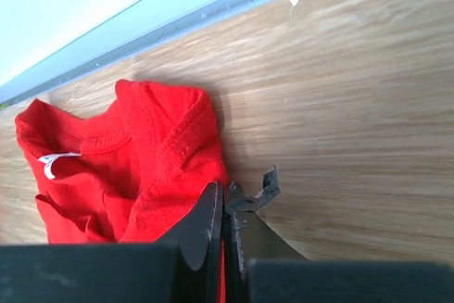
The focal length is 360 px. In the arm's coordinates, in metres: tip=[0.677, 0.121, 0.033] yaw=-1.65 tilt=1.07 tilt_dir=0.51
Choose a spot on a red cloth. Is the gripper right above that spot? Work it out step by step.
Red cloth: pixel (148, 161)
Spot straight below the gripper: (235, 189)
Offset right in the picture: about -0.047 m
Offset up in the picture: about 0.009 m
Picture right, in the arm's axes = (cos(yaw), sin(yaw)) = (cos(-1.65), sin(-1.65)) = (-0.079, -0.997)
Picture up, in the arm's axes = (-sin(yaw), cos(yaw)) = (0.997, -0.079)
Move = offset right * picture right + offset up * picture up = -0.047 * (-0.079, -0.997) + 0.009 * (0.997, -0.079) = (0.013, 0.046) m
Target = tip + move = (0.677, 0.121) + (0.013, 0.046) = (0.690, 0.167) m
Distance to move = sqrt(0.013^2 + 0.046^2) = 0.048 m
Lined up (within 0.02 m)? 0.048 >= 0.02, so no
